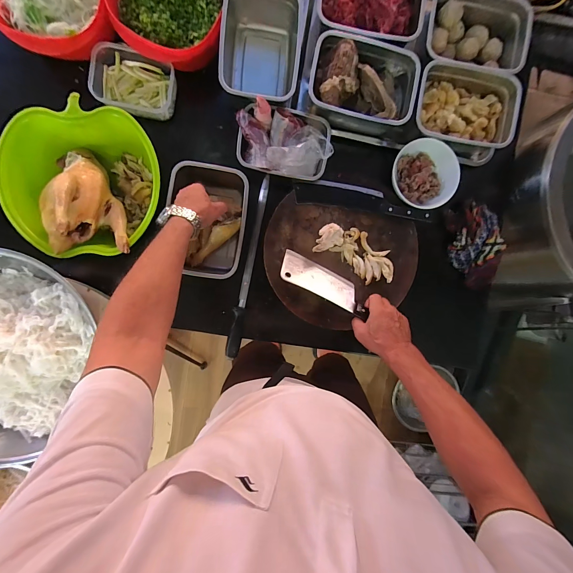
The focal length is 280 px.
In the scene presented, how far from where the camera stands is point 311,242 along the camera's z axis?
614mm

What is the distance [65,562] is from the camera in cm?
15.9

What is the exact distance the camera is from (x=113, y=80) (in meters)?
0.561

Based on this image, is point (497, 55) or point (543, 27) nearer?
point (497, 55)

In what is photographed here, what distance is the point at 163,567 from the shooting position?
17.0cm

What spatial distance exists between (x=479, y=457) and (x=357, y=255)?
39.4cm

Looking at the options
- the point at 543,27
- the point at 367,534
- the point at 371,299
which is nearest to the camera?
the point at 367,534

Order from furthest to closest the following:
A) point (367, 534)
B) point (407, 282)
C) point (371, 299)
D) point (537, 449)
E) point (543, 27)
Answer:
point (537, 449)
point (543, 27)
point (407, 282)
point (371, 299)
point (367, 534)

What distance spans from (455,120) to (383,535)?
0.702m

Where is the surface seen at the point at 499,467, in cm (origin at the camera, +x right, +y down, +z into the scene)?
(25.9, 22.0, 34.6)

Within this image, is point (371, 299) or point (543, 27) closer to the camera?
point (371, 299)

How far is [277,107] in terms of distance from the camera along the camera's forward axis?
56.1 cm

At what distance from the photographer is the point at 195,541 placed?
186mm

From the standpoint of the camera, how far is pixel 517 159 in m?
0.657

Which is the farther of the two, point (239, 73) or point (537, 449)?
point (537, 449)

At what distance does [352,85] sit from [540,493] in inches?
76.90

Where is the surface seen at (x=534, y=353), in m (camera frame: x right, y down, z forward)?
(1.207, 0.328, 1.382)

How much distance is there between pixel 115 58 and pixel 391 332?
73.8cm

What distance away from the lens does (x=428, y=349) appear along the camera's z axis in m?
0.742

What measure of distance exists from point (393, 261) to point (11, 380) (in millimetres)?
766

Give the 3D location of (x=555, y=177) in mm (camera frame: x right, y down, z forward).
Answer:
(545, -220, 574)

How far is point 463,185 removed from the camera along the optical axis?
26.02 inches

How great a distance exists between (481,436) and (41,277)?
765 mm
